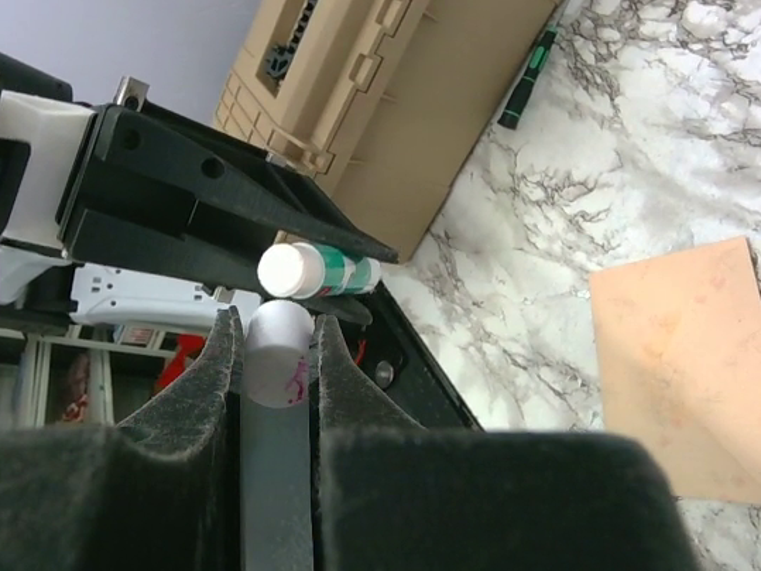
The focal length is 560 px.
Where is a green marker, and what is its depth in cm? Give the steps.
Pixel: (525, 79)
Opposite edges: (505, 127), (566, 0)
Size in pixels = √((566 − 505)² + (127 − 0)²) = 141 px
Actual size ≈ 12.9 cm
Depth = focal length × actual size ÷ size in pixels = 560 × 12.9 ÷ 141 = 51.2 cm
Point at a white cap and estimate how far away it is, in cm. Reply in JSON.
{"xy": [277, 356], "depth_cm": 12.4}
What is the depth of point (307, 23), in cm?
48.8
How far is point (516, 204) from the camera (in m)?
0.524
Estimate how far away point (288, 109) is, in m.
0.484
